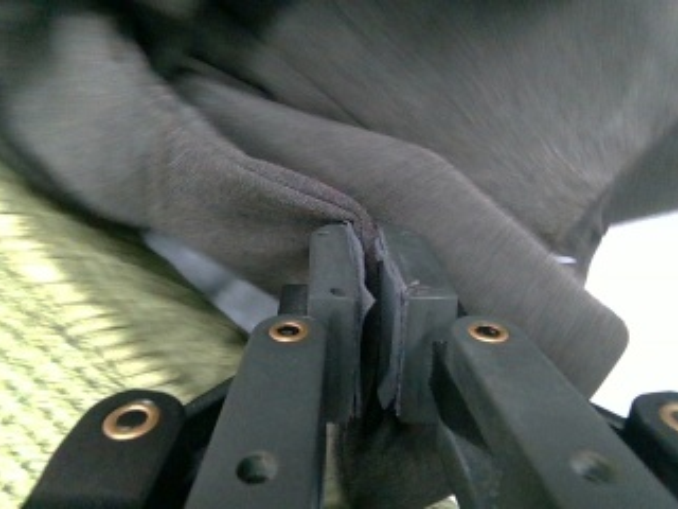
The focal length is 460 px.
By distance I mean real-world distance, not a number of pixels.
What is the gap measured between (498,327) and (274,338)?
1.45 inches

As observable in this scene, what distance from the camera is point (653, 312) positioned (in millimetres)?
181

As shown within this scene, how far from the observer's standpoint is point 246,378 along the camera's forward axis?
6.4 cm

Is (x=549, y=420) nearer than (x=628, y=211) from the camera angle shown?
Yes

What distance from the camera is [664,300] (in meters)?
0.181

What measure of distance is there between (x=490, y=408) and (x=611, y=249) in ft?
0.519

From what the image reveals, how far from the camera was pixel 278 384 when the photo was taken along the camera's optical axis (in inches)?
2.46

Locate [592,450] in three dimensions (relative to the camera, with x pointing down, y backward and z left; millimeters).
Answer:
(22, -52, -29)

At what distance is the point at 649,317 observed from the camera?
7.11 inches

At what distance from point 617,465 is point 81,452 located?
0.062 m

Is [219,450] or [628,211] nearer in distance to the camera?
[219,450]

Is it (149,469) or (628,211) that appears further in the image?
(628,211)

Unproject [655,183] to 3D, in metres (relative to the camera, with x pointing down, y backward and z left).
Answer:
(-0.029, -0.189, -0.129)

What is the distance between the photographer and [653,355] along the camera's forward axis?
177 mm

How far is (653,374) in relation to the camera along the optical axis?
17.5cm

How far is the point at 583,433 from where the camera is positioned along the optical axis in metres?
0.055
